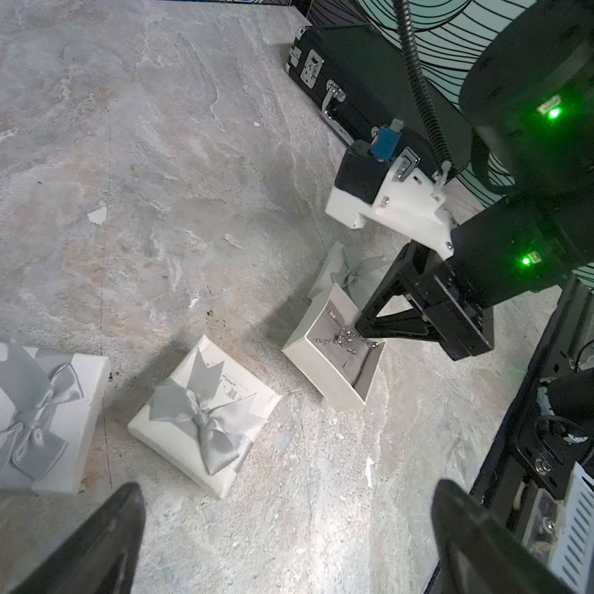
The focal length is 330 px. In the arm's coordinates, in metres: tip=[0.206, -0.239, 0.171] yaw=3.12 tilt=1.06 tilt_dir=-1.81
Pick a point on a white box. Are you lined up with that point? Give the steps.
White box: pixel (344, 394)
Going straight down, the gripper lands at: (201, 509)
Gap right in the picture ≈ 0.103 m
Gap up in the picture ≈ 0.077 m
Picture right, in the arm's axes = (cos(yaw), sin(yaw)) = (cos(3.12), sin(3.12)) = (-1.000, 0.022)
Picture up, in the arm's axes = (-sin(yaw), cos(yaw)) = (-0.022, -1.000)
Move = gap right * picture right + gap up * picture up = 0.103 * (-1.000, 0.022) + 0.077 * (-0.022, -1.000) = (-0.105, -0.075) m
Goal = tip + move = (0.206, -0.239) + (-0.105, -0.075) = (0.101, -0.314) m
Length of the move = sqrt((-0.105)^2 + (-0.075)^2) = 0.129 m
Lined up (within 0.02 m)? 0.129 >= 0.02, so no
